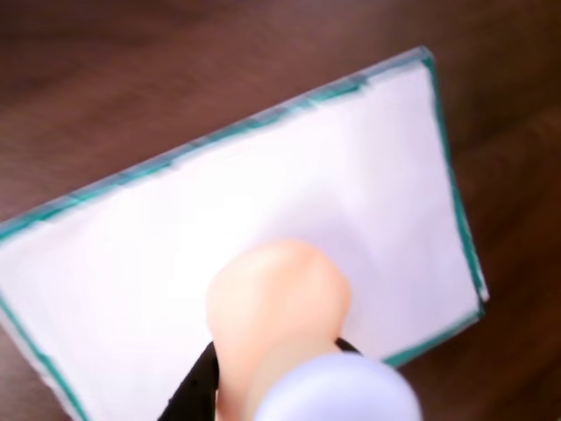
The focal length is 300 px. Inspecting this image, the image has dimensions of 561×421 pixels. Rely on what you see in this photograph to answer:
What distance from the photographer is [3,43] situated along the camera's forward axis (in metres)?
0.125

